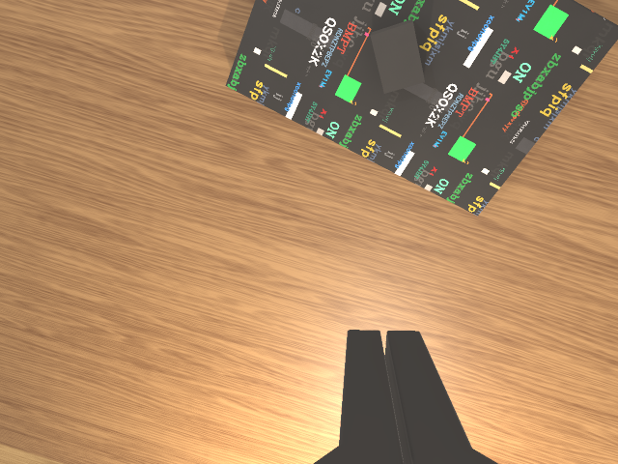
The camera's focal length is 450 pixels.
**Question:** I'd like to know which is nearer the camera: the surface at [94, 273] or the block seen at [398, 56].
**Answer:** The block seen at [398, 56], I think.

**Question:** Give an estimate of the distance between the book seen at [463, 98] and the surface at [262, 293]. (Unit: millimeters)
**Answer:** Somewhere around 271 mm.

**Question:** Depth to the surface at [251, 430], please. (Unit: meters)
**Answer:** The depth is 0.595 m.

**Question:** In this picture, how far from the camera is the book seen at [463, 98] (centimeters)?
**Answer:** The book seen at [463, 98] sits about 33.2 cm away.

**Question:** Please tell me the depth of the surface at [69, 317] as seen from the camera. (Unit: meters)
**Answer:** Roughly 0.548 m from the viewpoint.

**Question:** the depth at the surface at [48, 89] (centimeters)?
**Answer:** Roughly 40.3 cm from the viewpoint.

